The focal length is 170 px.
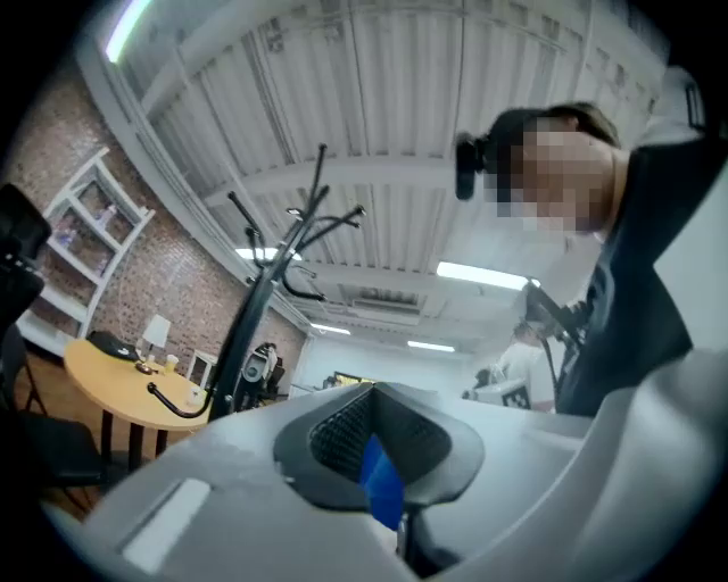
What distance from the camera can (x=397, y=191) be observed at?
166.6 cm

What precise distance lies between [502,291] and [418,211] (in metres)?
1.892

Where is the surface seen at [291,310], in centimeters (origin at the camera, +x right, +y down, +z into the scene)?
(-218.2, 40.7, 448.7)

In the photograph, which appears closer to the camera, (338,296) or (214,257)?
(214,257)

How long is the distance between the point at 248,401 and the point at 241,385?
0.955ft

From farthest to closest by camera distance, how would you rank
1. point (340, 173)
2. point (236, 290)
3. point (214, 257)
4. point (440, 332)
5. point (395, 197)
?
point (440, 332)
point (236, 290)
point (214, 257)
point (395, 197)
point (340, 173)

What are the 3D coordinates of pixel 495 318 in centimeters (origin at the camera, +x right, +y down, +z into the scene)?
(296.2, 54.1, 357.5)

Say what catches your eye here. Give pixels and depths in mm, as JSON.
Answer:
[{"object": "rack", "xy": [245, 330], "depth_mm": 287}]

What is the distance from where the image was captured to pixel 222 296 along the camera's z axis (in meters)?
2.769

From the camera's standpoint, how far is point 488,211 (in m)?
1.575

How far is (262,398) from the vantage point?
2.550 m

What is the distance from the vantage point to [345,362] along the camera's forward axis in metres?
4.988

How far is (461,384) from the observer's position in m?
4.423

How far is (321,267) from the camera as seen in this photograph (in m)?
3.069

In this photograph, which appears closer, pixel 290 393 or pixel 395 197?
pixel 395 197

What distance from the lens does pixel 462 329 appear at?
3999 mm

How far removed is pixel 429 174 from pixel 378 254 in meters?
1.480

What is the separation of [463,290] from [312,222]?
2.652m
